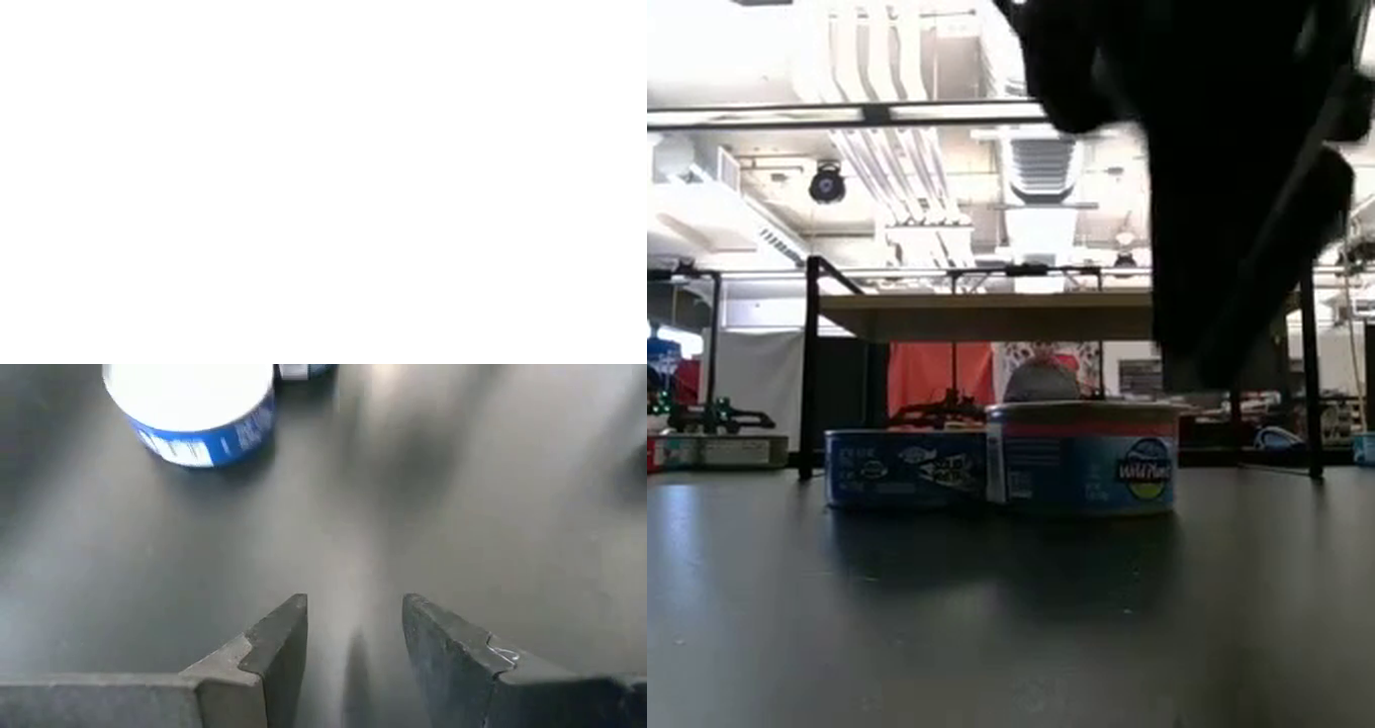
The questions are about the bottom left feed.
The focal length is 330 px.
Question: Shift needed to aim at the blue tin at x=193, y=409, excluding any forward motion? A rough figure will do. Tell me briefly.
Answer: Correction is 8 centimeters left and 7 centimeters up.

Question: Camera distance of the blue tin at x=193, y=409? A rough figure will do. Tell me briefly.
Answer: The camera is 17 centimeters from the blue tin at x=193, y=409.

